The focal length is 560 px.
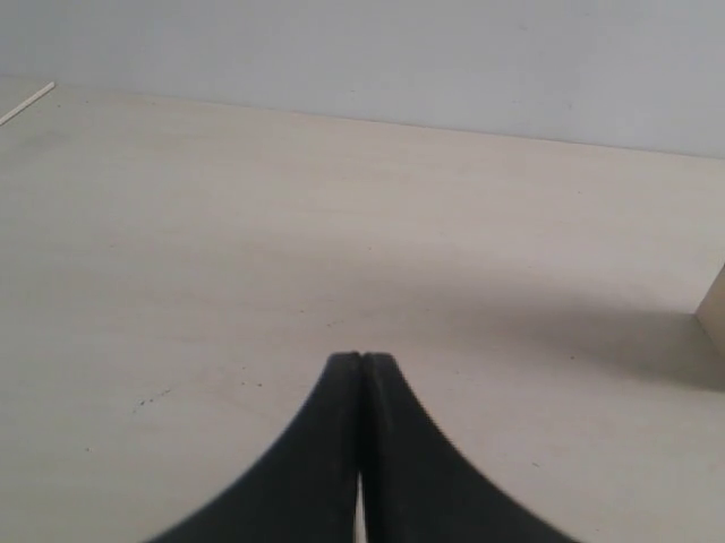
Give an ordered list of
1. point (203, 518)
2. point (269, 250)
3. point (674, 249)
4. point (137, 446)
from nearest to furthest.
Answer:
point (203, 518)
point (137, 446)
point (269, 250)
point (674, 249)

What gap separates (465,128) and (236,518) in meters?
0.649

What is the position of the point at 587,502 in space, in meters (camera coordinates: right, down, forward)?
(0.116, 0.132, 0.289)

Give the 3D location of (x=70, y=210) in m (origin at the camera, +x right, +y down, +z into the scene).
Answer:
(-0.234, -0.029, 0.455)

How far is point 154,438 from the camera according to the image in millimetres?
295

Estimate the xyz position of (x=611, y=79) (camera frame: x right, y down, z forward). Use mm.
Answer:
(280, -186, 628)

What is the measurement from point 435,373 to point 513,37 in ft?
1.359

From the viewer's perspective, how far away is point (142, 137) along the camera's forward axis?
57.2cm

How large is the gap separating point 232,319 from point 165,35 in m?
0.398

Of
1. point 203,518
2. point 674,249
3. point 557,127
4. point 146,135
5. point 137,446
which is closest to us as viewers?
point 203,518

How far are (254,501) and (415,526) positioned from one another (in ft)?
0.062

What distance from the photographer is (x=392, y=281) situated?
42.1cm

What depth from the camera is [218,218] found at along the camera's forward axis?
1.529 feet

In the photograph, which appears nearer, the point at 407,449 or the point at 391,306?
the point at 407,449

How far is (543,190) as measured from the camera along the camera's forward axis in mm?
567

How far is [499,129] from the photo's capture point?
67.1 centimetres

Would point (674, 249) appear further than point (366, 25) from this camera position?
No

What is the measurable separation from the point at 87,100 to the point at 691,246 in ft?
2.095

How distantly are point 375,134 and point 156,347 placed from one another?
37.8 centimetres

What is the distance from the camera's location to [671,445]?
1.063 ft

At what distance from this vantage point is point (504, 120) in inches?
26.13

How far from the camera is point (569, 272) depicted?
456 millimetres
